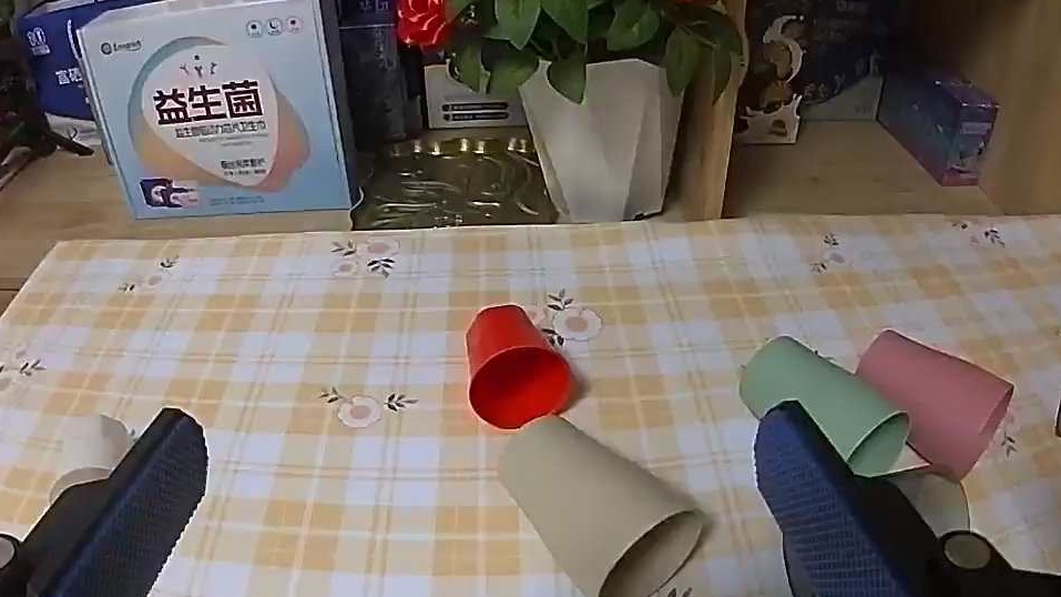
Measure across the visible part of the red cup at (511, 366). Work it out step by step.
Physical span ≈ 6.5 cm
Edges: (469, 369), (567, 364)
Span in the image = √((567 - 469)² + (369 - 364)²) = 98 px
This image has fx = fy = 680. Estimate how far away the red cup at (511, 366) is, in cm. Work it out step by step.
Depth = focal length · physical span / span in the image = 680 · 6.5 / 98 = 45.1 cm
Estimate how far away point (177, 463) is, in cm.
9.7
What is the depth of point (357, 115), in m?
0.815
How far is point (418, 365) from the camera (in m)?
0.492
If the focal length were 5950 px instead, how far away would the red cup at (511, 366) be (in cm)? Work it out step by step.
Depth = focal length · physical span / span in the image = 5950 · 6.5 / 98 = 394.6 cm
